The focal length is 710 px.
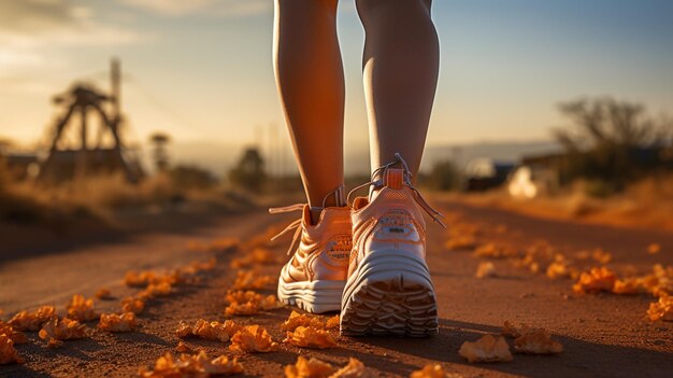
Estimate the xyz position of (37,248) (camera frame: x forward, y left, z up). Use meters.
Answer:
(10.16, 4.27, -0.84)

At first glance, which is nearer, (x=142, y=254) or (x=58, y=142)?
(x=142, y=254)

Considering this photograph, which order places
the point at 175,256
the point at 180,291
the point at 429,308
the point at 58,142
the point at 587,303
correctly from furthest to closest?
the point at 58,142
the point at 175,256
the point at 180,291
the point at 587,303
the point at 429,308

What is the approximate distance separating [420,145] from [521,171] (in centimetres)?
5713

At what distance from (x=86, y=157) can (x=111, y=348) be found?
28.0 metres

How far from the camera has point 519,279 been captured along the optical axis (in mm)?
3793

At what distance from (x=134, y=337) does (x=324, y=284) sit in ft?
2.03

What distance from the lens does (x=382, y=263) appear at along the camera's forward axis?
1864 mm

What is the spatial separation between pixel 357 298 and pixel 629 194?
2511 centimetres

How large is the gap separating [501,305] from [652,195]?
1949 cm

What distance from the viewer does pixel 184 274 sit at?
13.9ft

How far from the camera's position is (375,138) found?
215cm

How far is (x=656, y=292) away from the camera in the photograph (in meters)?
2.94

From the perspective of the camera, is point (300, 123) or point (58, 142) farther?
point (58, 142)

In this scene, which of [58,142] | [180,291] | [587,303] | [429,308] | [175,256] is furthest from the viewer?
[58,142]

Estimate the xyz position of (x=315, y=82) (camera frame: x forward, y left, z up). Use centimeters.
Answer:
(234, 7, 35)

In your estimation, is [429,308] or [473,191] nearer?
[429,308]

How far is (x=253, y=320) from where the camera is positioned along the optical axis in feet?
7.96

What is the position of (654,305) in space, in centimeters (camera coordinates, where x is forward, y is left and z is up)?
(243, -108, -40)

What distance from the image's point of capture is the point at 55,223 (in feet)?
43.1

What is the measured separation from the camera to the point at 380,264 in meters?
1.87

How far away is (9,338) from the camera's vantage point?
6.57 feet

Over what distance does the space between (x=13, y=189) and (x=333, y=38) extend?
1234cm
